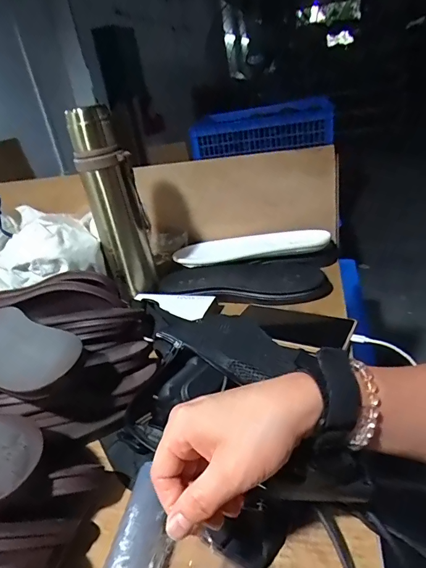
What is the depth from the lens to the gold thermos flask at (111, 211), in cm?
64.0
